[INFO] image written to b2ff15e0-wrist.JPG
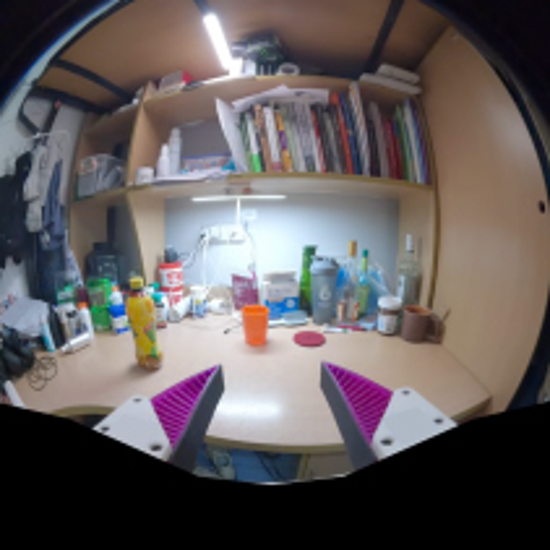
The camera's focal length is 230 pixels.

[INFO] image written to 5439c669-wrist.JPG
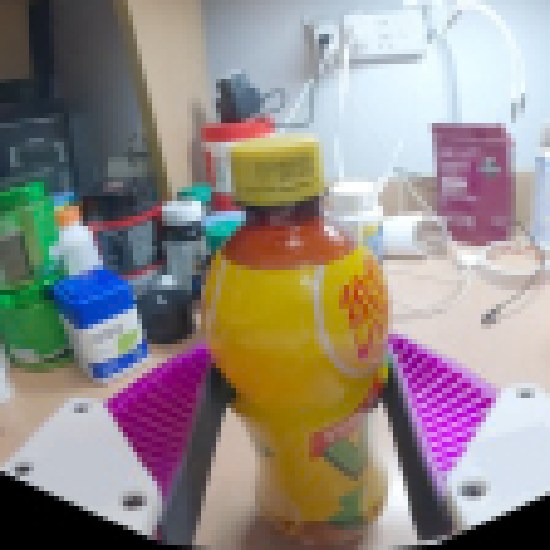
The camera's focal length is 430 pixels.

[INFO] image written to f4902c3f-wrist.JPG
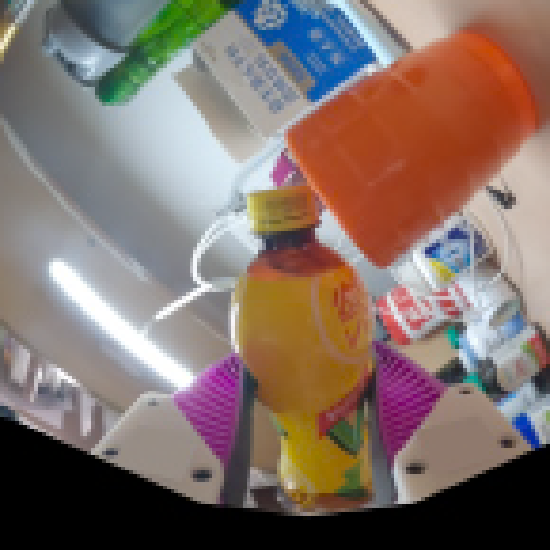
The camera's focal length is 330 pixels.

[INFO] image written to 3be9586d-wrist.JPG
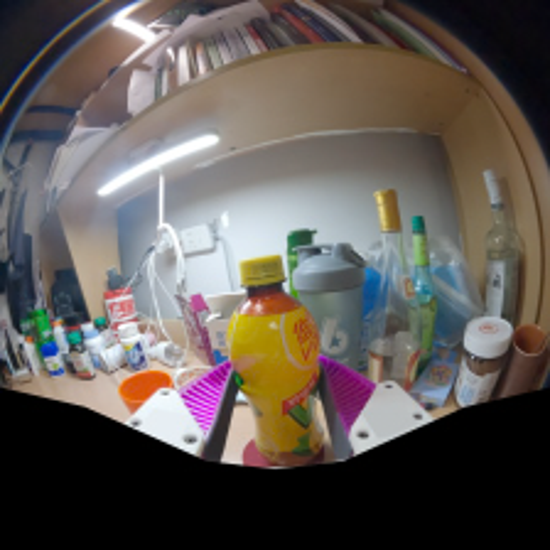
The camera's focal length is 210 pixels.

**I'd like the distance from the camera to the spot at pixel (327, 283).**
22.4 cm

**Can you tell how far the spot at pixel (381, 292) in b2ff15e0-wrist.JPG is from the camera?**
76.9 cm

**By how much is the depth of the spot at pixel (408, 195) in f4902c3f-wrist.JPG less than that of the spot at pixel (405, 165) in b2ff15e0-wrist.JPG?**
49.5 cm

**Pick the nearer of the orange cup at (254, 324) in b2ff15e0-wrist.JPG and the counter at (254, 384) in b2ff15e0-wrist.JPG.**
the counter

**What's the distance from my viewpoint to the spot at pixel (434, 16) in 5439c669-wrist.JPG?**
57.9 cm

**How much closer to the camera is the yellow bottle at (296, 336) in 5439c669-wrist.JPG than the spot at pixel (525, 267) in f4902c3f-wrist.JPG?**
12.9 cm

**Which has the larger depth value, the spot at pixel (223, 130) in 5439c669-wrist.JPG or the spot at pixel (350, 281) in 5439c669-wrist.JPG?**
the spot at pixel (223, 130) in 5439c669-wrist.JPG

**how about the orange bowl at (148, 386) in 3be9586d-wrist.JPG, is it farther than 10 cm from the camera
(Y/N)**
Y

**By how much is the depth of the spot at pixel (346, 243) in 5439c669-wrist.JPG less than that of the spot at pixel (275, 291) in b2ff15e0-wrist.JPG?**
64.2 cm

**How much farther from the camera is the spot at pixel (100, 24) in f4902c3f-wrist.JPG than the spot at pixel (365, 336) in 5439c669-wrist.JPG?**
6.0 cm

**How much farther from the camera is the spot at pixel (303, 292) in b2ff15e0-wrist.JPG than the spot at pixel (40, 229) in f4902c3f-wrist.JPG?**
44.6 cm

